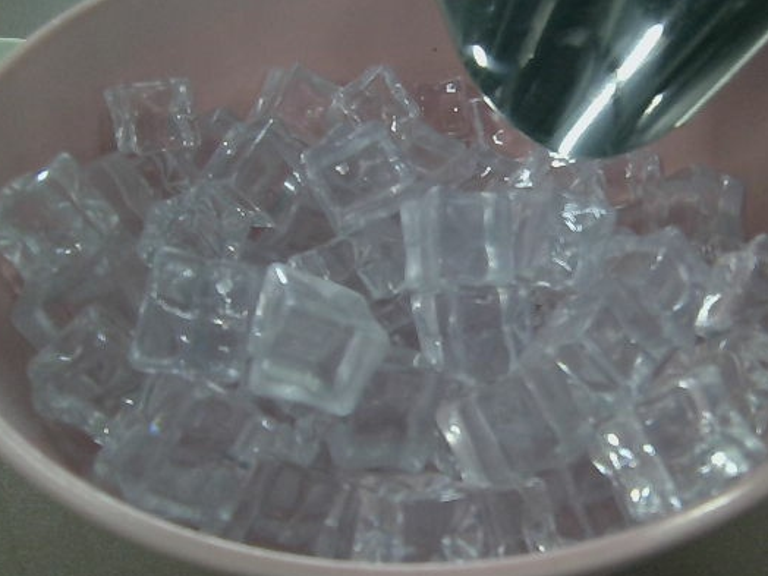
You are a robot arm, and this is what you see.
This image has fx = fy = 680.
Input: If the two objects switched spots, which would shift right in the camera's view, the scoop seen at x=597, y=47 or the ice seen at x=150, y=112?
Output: The ice.
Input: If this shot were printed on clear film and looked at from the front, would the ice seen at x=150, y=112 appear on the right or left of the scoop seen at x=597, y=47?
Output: Left.
